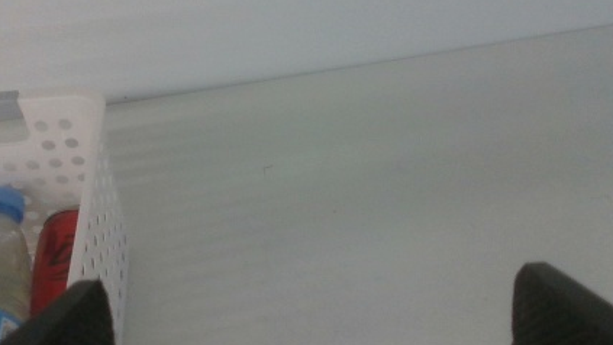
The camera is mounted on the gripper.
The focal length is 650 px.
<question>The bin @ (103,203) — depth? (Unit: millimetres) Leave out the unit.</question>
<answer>389</answer>
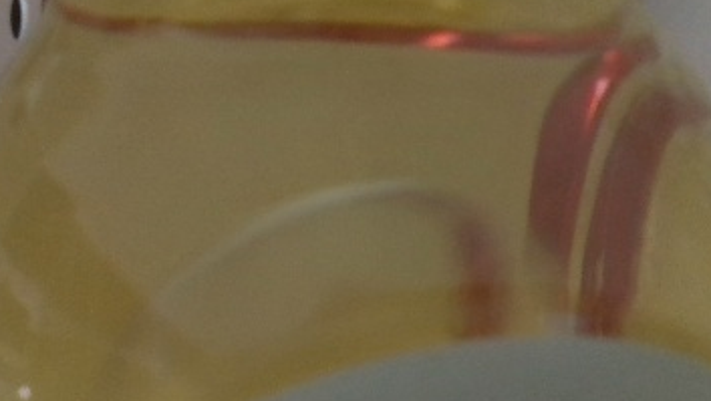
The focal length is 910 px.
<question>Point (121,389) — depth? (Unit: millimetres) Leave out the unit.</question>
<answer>239</answer>
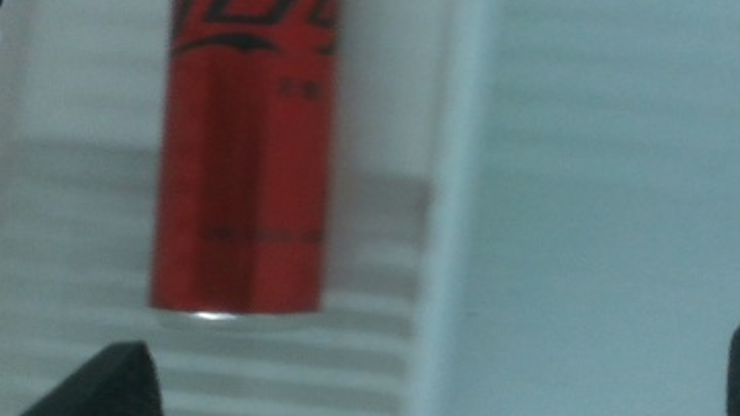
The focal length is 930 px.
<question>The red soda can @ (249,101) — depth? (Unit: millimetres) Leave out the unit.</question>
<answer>284</answer>
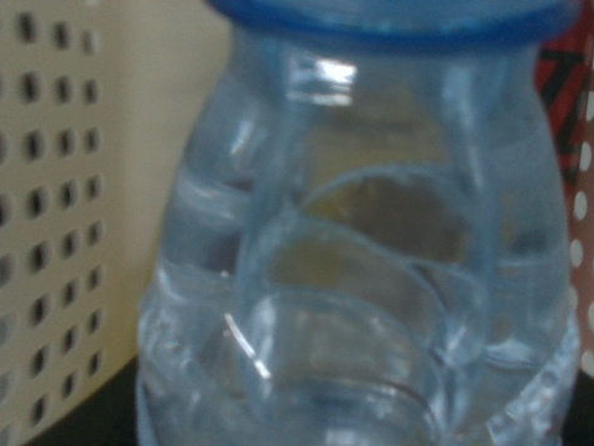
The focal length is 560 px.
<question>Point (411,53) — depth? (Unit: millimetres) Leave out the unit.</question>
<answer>163</answer>
